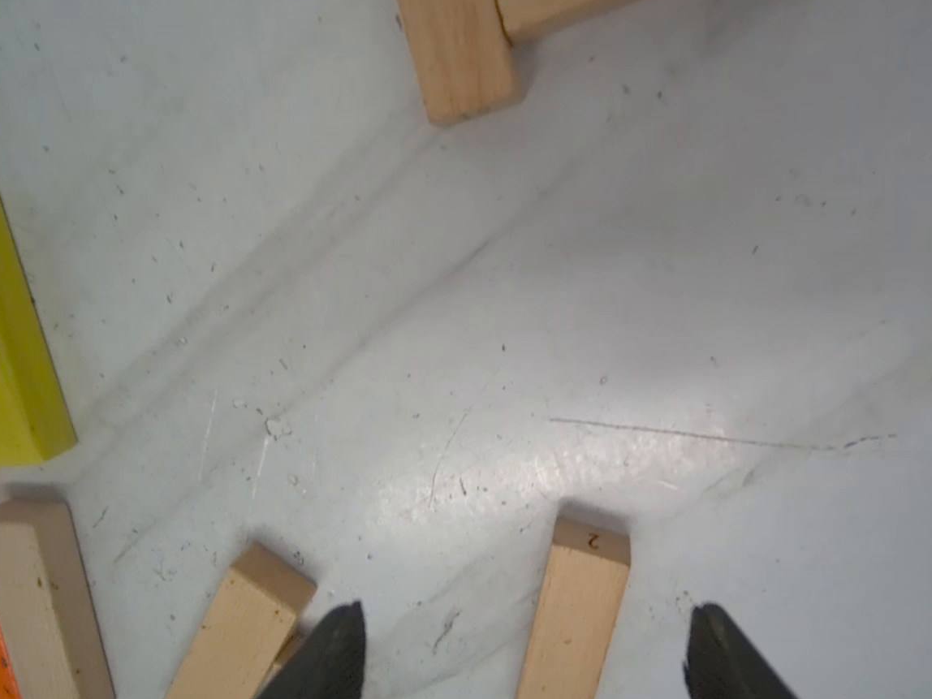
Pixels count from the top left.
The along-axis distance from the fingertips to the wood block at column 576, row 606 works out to 5.1 centimetres.
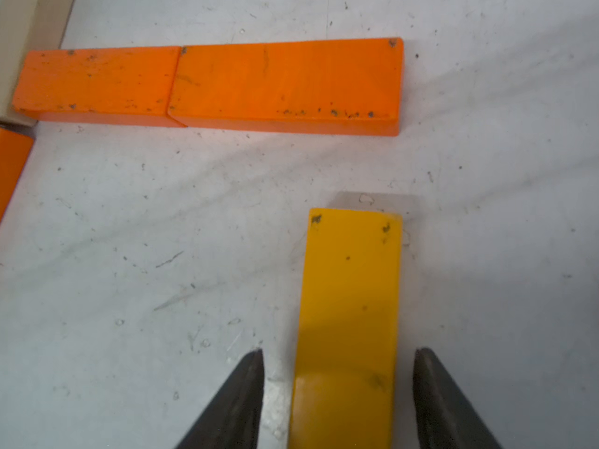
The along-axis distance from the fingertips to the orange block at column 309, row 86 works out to 4.8 centimetres.
